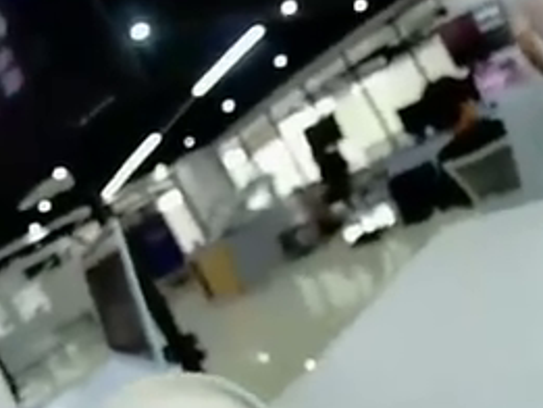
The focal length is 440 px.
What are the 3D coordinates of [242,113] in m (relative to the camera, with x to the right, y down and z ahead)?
(-0.361, -1.237, 5.955)

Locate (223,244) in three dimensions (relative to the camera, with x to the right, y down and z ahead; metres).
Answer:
(-0.592, 0.504, 5.464)

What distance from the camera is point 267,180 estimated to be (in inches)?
233.52

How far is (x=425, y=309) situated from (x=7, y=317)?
18.868 feet

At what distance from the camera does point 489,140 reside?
70.64 inches

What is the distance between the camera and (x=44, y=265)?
5.278m

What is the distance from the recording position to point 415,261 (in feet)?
3.550

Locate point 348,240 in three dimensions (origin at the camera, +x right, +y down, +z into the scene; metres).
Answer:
(0.984, 0.437, 5.571)

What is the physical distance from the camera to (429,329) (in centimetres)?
69.5

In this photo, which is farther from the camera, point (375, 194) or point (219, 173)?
point (219, 173)

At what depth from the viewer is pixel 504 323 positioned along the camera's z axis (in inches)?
22.88

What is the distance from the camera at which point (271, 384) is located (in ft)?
9.203

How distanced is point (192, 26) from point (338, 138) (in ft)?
6.691

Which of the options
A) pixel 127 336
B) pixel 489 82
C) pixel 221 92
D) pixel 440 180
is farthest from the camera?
pixel 221 92

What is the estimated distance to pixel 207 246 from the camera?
18.314 ft

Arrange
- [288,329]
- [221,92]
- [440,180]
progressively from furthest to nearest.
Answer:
1. [221,92]
2. [440,180]
3. [288,329]

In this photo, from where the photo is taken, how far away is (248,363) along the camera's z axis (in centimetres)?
333.8

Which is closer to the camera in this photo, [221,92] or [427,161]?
[427,161]

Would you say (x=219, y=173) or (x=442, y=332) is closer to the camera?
(x=442, y=332)

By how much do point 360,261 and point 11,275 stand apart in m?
4.415

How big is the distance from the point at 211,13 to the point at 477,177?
3.098 metres

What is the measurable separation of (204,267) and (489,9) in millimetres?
4395

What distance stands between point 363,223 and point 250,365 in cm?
269.9
